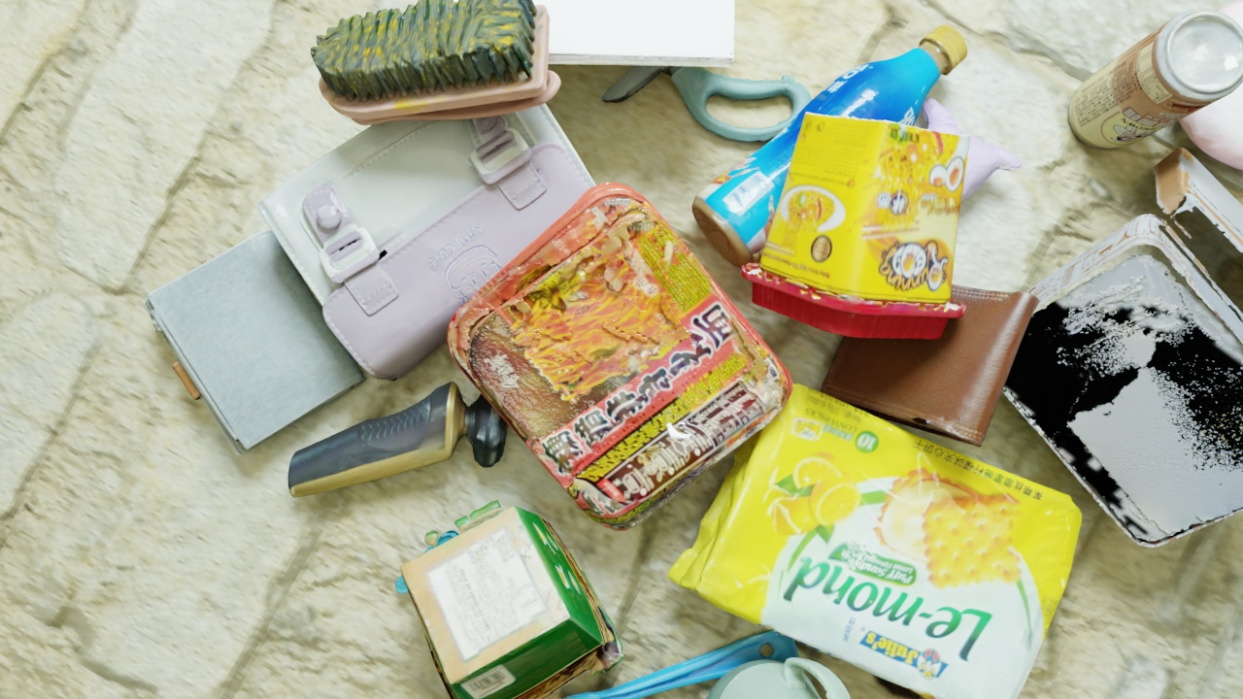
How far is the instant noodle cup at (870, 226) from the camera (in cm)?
55.7
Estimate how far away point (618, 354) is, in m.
0.55
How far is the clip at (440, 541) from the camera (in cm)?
62.6
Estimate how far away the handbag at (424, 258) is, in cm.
60.8
